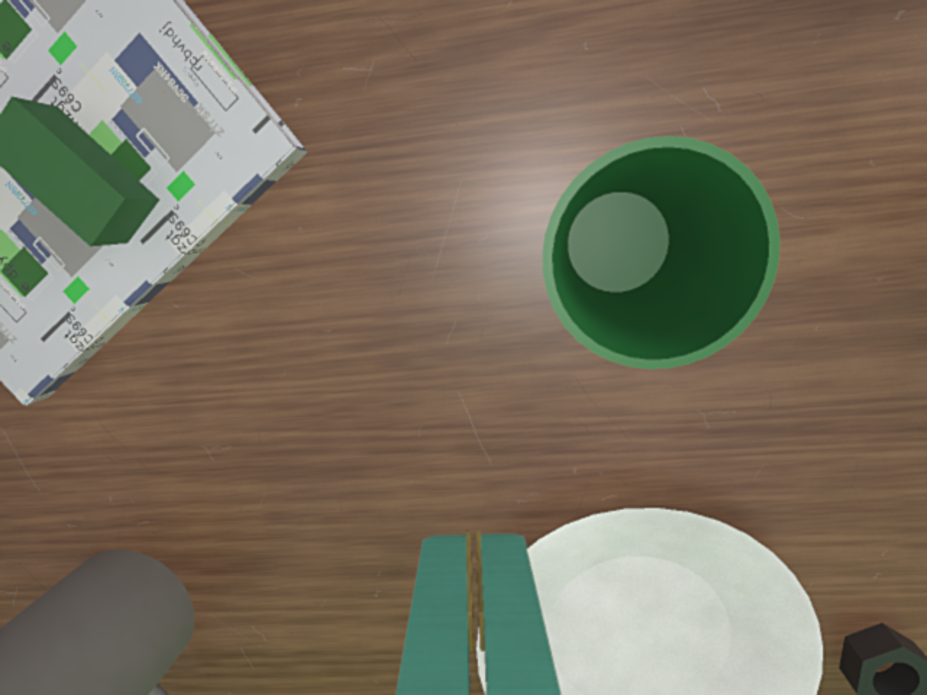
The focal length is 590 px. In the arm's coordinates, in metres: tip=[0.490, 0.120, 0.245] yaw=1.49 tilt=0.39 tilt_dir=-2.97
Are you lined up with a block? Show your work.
Block: pixel (71, 174)
Where the gripper would land: (508, 328)
Gap right in the picture ≈ -0.174 m
Gap up in the picture ≈ 0.072 m
Picture right, in the arm's axes = (cos(yaw), sin(yaw)) = (cos(1.49), sin(1.49)) = (0.081, 0.997)
Picture up, in the arm's axes = (-sin(yaw), cos(yaw)) = (-0.997, 0.081)
Move = gap right * picture right + gap up * picture up = -0.174 * (0.081, 0.997) + 0.072 * (-0.997, 0.081) = (-0.086, -0.168) m
New position = tip + move = (0.490, 0.120) + (-0.086, -0.168) = (0.404, -0.048) m
Distance to move = sqrt((-0.086)^2 + (-0.168)^2) = 0.189 m
Lined up (within 0.02 m)? 0.189 >= 0.02, so no
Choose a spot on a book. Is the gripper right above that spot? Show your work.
Book: pixel (157, 135)
Where the gripper would land: (508, 328)
Gap right in the picture ≈ -0.151 m
Gap up in the picture ≈ 0.089 m
Picture right, in the arm's axes = (cos(yaw), sin(yaw)) = (cos(1.49), sin(1.49)) = (0.081, 0.997)
Picture up, in the arm's axes = (-sin(yaw), cos(yaw)) = (-0.997, 0.081)
Move = gap right * picture right + gap up * picture up = -0.151 * (0.081, 0.997) + 0.089 * (-0.997, 0.081) = (-0.101, -0.143) m
New position = tip + move = (0.490, 0.120) + (-0.101, -0.143) = (0.389, -0.023) m
Distance to move = sqrt((-0.101)^2 + (-0.143)^2) = 0.175 m
Lined up (within 0.02 m)? 0.175 >= 0.02, so no
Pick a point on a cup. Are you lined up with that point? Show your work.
Cup: pixel (661, 252)
Where the gripper would land: (508, 328)
Gap right in the picture ≈ 0.068 m
Gap up in the picture ≈ 0.034 m
Picture right, in the arm's axes = (cos(yaw), sin(yaw)) = (cos(1.49), sin(1.49)) = (0.081, 0.997)
Picture up, in the arm's axes = (-sin(yaw), cos(yaw)) = (-0.997, 0.081)
Move = gap right * picture right + gap up * picture up = 0.068 * (0.081, 0.997) + 0.034 * (-0.997, 0.081) = (-0.028, 0.071) m
New position = tip + move = (0.490, 0.120) + (-0.028, 0.071) = (0.462, 0.191) m
Distance to move = sqrt((-0.028)^2 + 0.071^2) = 0.076 m
Lined up (within 0.02 m)? 0.076 >= 0.02, so no
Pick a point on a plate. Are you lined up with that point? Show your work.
Plate: pixel (671, 608)
Where the gripper would land: (508, 328)
Gap right in the picture ≈ 0.080 m
Gap up in the picture ≈ -0.143 m
Picture right, in the arm's axes = (cos(yaw), sin(yaw)) = (cos(1.49), sin(1.49)) = (0.081, 0.997)
Picture up, in the arm's axes = (-sin(yaw), cos(yaw)) = (-0.997, 0.081)
Move = gap right * picture right + gap up * picture up = 0.080 * (0.081, 0.997) + (-0.143) * (-0.997, 0.081) = (0.149, 0.068) m
New position = tip + move = (0.490, 0.120) + (0.149, 0.068) = (0.639, 0.188) m
Distance to move = sqrt(0.149^2 + 0.068^2) = 0.164 m
Lined up (within 0.02 m)? 0.164 >= 0.02, so no
